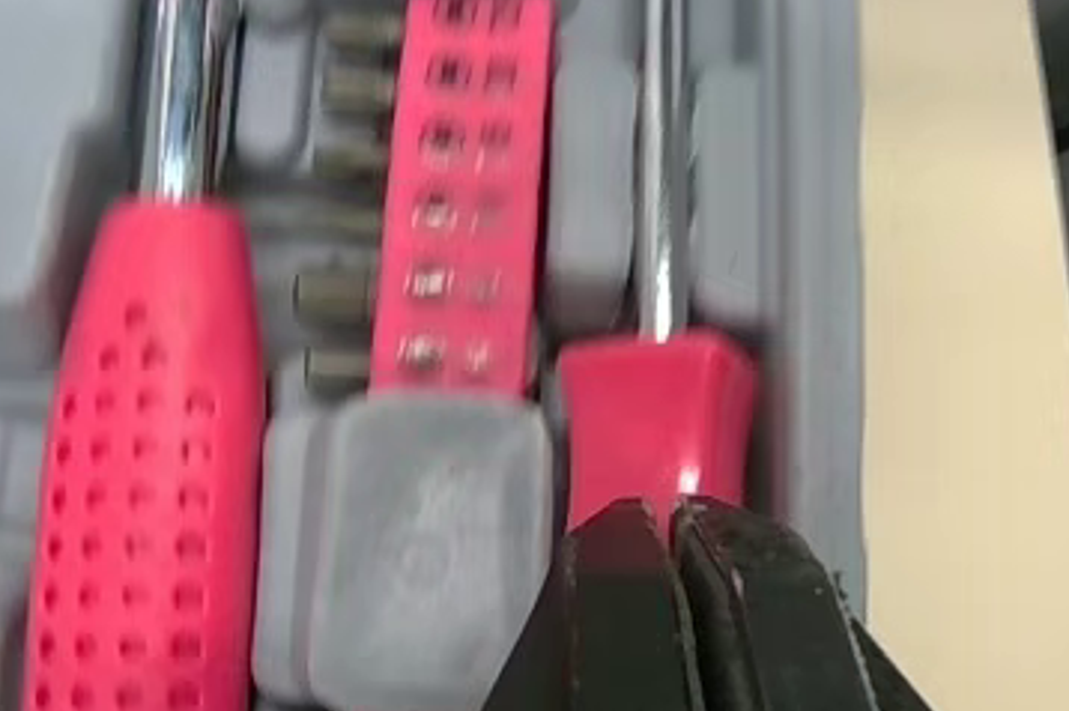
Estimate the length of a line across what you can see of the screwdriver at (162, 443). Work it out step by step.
Actual size ≈ 2.0 cm
Edge pixels: (50, 434), (258, 452)
Size in the image = √((258 − 50)² + (452 − 434)²) = 209 px
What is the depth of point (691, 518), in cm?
9.4
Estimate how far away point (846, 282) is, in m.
0.118
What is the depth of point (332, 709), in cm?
11.2
